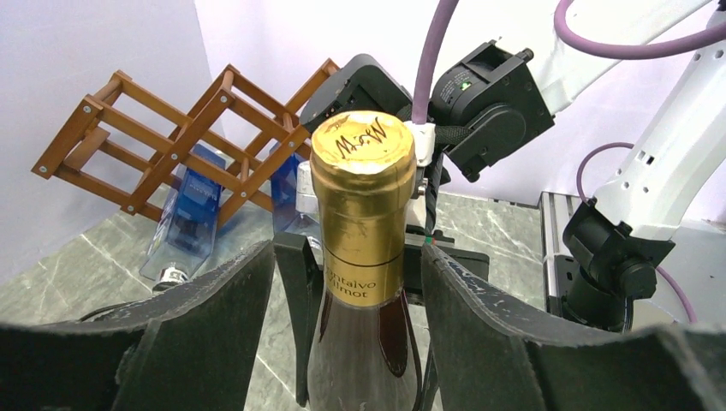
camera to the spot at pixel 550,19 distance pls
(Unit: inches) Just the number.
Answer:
10.0
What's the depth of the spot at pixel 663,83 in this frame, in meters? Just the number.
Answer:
0.542
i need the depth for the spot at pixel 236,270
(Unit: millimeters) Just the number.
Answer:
108
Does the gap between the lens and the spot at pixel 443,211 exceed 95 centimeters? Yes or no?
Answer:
no
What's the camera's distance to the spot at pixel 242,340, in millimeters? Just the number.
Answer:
110
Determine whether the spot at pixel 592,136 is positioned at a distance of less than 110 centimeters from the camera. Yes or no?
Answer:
yes
